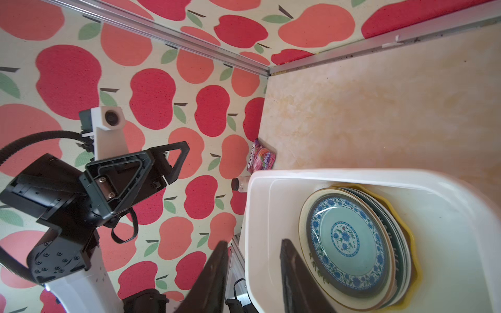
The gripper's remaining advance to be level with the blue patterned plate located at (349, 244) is 14.1 cm.
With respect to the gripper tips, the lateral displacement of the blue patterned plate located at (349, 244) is 16.6 cm right.
